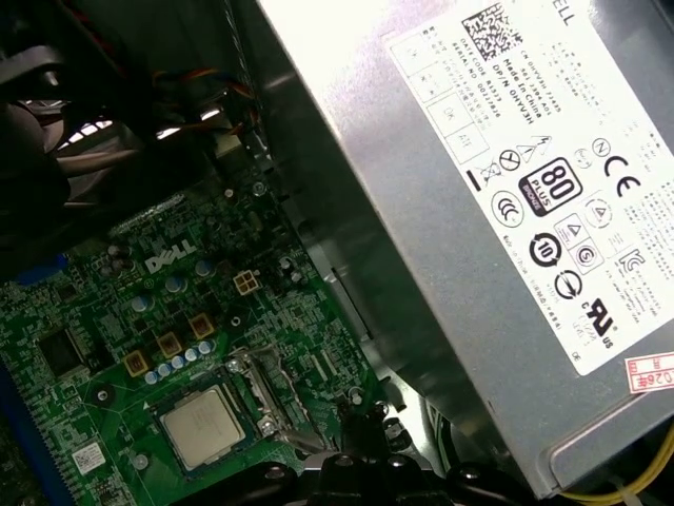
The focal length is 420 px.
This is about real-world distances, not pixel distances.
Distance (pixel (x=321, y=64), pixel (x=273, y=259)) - 14.5 centimeters
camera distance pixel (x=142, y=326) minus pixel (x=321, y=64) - 12.7 centimeters
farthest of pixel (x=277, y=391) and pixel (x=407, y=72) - Pixel (x=277, y=391)
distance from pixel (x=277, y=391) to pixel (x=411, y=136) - 16.6 centimeters
